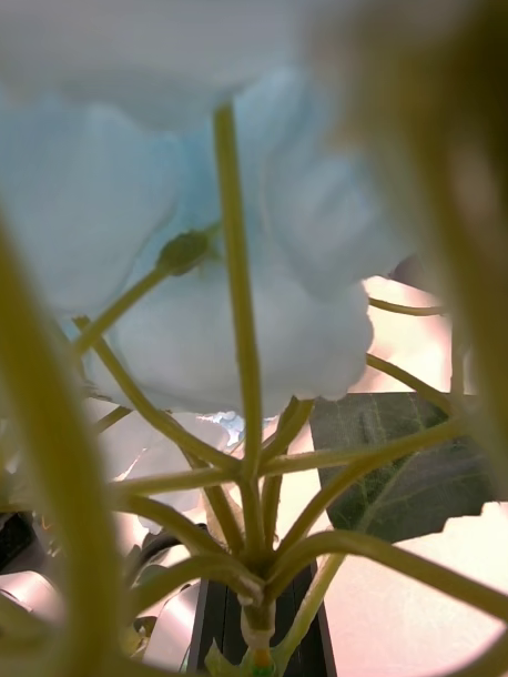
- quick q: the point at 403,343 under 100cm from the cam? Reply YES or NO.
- YES
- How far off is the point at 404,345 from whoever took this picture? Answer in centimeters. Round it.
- 71cm
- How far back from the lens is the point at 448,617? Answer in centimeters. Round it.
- 40cm
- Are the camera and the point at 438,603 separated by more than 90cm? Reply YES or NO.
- NO
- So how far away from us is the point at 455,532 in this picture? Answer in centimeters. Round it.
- 45cm
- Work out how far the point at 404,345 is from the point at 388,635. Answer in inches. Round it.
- 16in
